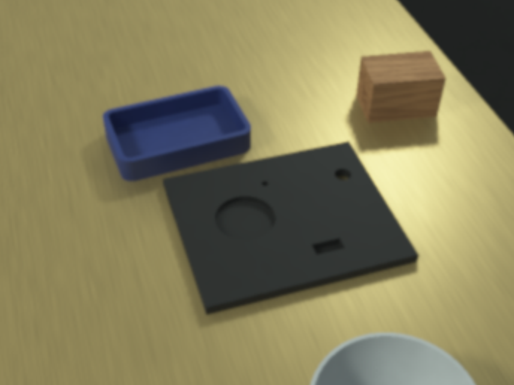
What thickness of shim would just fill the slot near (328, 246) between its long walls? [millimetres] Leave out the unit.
11
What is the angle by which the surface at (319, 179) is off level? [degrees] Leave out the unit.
0
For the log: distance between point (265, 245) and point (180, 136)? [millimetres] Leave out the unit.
160
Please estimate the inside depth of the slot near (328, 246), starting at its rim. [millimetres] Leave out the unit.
8
